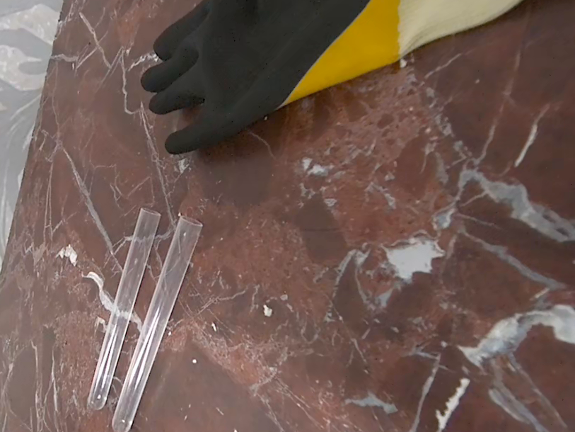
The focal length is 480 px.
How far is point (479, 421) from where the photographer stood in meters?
0.18

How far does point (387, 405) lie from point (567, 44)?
133 mm

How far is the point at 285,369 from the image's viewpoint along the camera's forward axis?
240 millimetres

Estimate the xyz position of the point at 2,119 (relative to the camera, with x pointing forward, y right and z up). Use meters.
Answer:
(0.591, -0.395, 0.128)

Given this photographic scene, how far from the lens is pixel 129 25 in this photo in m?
0.42

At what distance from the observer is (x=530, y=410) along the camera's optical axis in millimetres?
177

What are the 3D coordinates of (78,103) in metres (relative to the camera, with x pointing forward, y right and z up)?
(0.472, -0.221, 0.113)

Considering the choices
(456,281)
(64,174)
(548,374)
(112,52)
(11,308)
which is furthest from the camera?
(11,308)

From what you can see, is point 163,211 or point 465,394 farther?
point 163,211

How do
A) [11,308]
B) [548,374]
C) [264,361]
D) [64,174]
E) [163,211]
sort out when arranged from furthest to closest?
[11,308] → [64,174] → [163,211] → [264,361] → [548,374]

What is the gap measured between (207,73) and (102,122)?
19.9cm

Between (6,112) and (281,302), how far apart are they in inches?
21.50

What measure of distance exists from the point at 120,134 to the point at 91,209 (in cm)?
7.1

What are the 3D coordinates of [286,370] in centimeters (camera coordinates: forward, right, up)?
(23.9, -0.3, -6.9)

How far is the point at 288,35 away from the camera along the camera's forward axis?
0.794 feet

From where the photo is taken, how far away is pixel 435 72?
0.22m

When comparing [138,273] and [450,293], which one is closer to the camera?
[450,293]

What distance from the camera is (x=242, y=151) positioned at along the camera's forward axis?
0.29m

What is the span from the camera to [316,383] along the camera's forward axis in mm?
227

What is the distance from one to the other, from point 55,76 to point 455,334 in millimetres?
527

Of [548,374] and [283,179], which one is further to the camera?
[283,179]

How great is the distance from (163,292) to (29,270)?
287mm

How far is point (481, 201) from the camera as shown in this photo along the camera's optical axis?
0.649 ft
